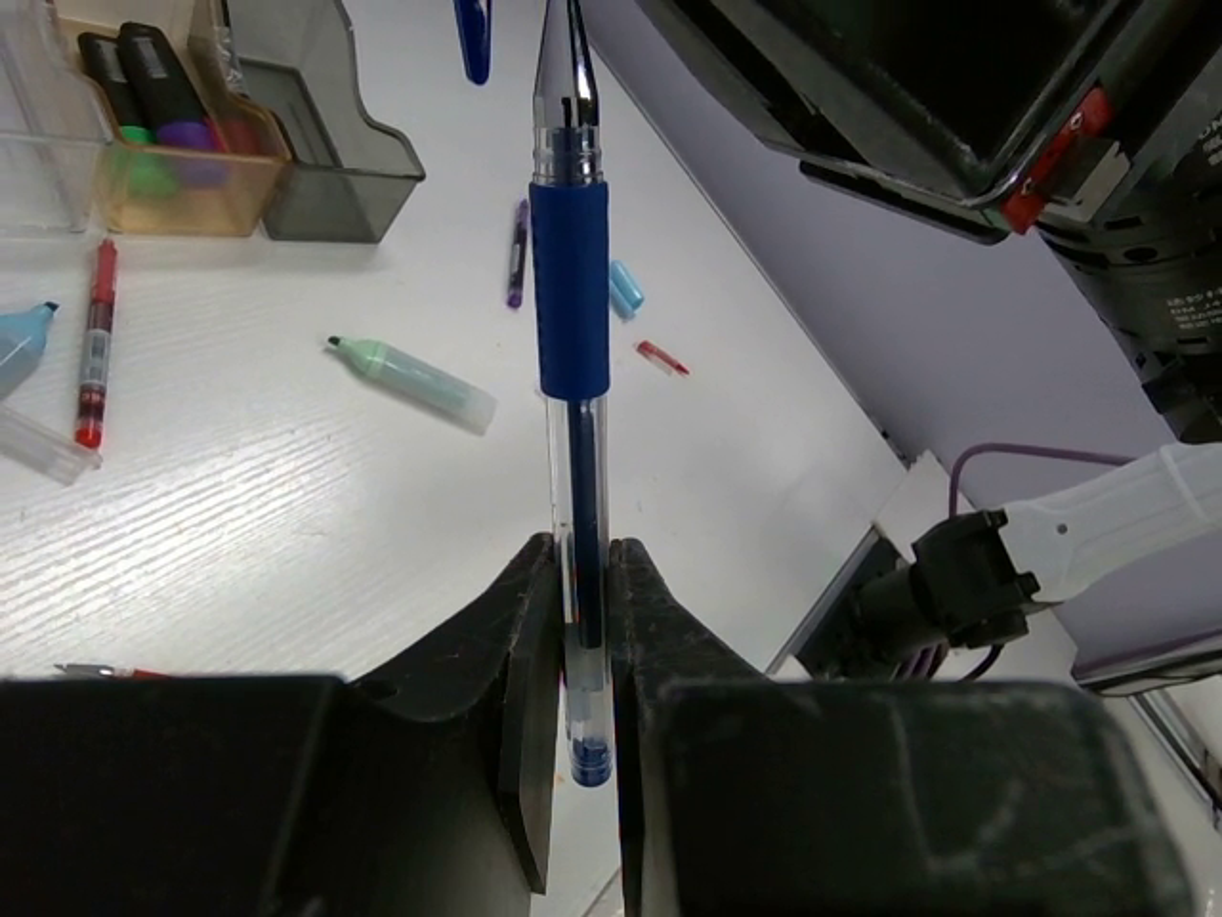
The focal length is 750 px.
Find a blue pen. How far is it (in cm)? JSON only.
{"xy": [566, 190], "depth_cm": 9.1}
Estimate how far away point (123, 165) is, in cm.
33.6
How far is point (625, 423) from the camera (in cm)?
54.3
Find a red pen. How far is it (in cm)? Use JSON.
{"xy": [96, 362], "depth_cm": 33.3}
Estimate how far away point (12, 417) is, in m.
0.306
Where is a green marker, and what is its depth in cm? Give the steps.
Pixel: (396, 371)
Edge pixels: (331, 338), (492, 418)
Span in the image = √((492 − 331)² + (418 − 338)²) = 180 px
Physical span ≈ 10.4 cm
Distance = focal length × physical span ÷ span in the image = 750 × 10.4 ÷ 180 = 43.3 cm
